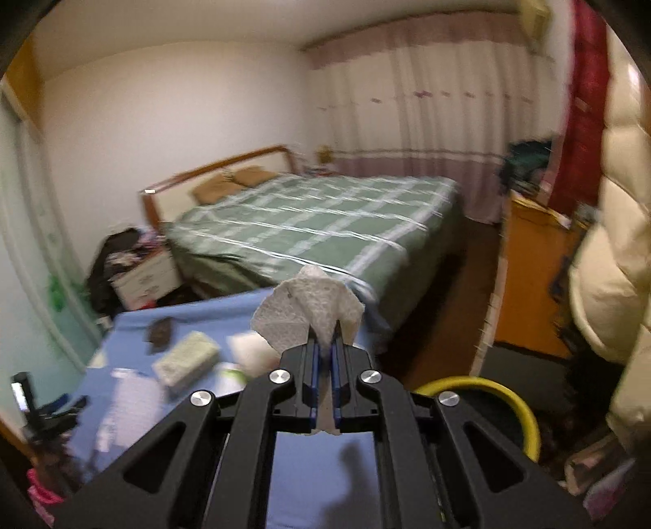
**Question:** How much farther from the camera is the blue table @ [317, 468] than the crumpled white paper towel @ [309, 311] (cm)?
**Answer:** 10.1

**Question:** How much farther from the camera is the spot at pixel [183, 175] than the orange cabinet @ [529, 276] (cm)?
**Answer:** 145.0

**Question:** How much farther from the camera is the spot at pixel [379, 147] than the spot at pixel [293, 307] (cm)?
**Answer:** 271.2

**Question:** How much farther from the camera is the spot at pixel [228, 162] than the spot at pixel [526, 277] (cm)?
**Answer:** 178.4

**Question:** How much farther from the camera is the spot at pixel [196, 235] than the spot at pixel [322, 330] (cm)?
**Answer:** 154.7

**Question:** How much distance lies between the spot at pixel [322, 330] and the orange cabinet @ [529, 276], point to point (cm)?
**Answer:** 91.7

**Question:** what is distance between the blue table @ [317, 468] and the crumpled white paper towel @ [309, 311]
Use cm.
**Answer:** 23.4

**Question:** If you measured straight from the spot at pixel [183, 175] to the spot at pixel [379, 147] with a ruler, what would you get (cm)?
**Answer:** 230.0

